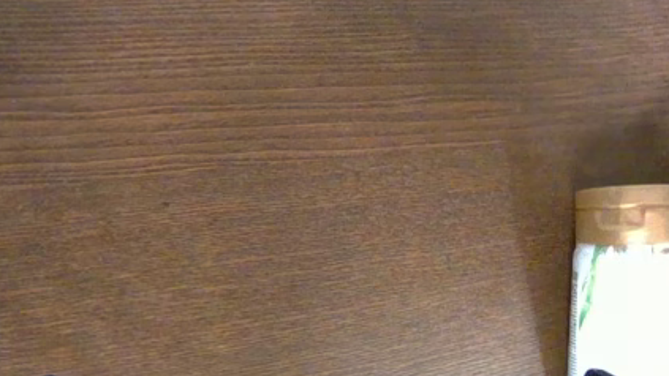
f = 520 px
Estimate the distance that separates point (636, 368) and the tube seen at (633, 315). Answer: About 0.025 m.
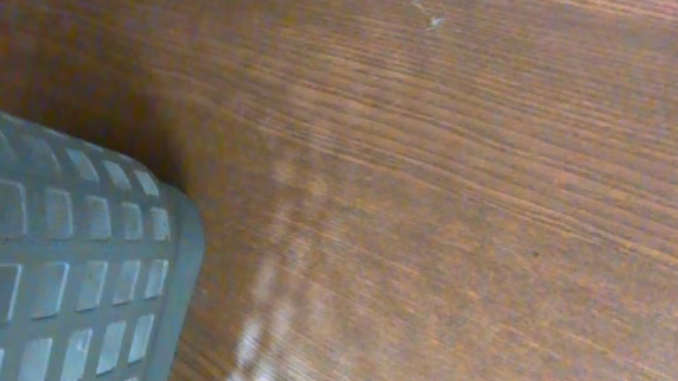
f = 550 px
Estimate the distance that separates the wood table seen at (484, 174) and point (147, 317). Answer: About 0.198 m.
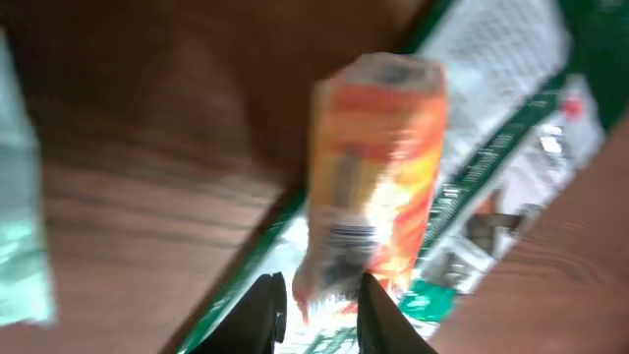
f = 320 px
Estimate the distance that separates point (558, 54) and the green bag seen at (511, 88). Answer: About 0.026 m.
